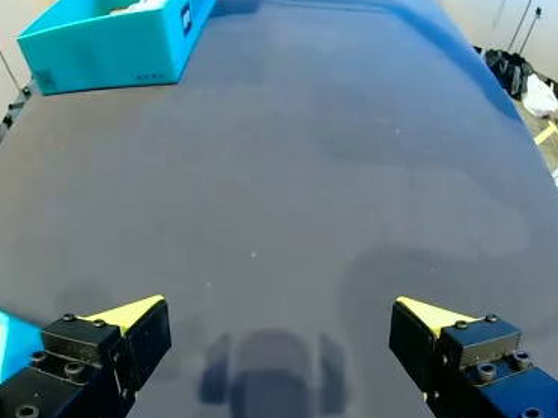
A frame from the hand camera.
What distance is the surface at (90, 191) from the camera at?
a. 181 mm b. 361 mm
b
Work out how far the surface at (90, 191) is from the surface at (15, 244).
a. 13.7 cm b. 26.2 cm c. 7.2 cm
a
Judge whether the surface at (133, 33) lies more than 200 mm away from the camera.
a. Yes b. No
a
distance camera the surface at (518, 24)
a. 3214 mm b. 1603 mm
b
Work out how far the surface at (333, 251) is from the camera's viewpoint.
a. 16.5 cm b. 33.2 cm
b
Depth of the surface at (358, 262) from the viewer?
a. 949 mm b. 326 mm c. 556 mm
b
